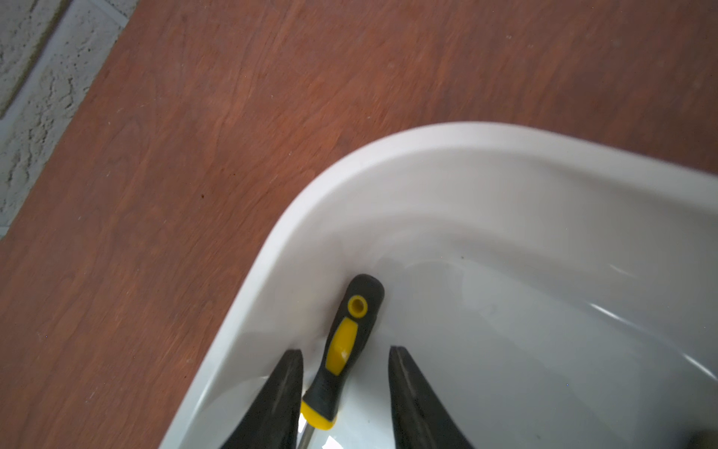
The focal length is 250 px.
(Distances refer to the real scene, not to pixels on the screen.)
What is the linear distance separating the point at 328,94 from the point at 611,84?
0.128m

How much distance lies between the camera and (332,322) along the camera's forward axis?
4.41 inches

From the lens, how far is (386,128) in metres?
0.130

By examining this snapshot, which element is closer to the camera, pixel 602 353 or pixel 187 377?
pixel 602 353

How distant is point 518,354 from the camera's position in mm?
93

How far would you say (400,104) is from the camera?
0.130m

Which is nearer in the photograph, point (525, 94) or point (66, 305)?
point (525, 94)

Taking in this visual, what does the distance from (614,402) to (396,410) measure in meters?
0.073

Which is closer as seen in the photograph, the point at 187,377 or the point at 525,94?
the point at 525,94

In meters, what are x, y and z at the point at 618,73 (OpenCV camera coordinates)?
(0.110, -0.057, 0.103)

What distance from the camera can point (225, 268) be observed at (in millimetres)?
145

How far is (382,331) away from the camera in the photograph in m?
0.110

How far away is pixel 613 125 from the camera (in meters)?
0.101

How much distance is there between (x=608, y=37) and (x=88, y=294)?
32.5 cm

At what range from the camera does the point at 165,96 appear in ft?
0.616

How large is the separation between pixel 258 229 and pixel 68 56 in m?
0.292

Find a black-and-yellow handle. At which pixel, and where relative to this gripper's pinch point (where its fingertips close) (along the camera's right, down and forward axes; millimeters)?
(346,341), offset (-2, -6, 7)

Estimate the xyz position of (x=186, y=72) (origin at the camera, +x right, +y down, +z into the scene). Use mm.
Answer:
(-121, -103, 185)
